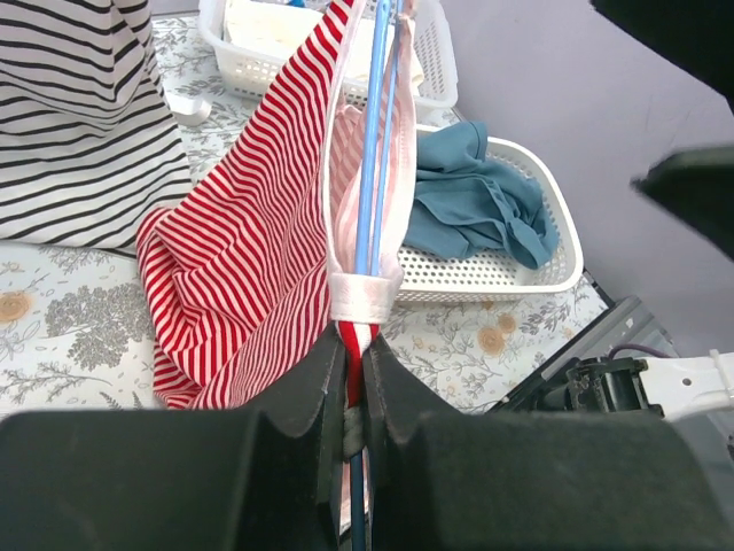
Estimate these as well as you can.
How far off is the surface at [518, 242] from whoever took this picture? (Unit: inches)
23.7 in.
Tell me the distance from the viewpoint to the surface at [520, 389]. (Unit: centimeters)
57.1 cm.
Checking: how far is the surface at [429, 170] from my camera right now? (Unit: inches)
24.0 in.
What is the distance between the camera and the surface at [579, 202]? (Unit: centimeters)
71.6 cm.
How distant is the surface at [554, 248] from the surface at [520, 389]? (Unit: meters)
0.194 m.
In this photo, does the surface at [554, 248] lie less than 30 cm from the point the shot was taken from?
No.
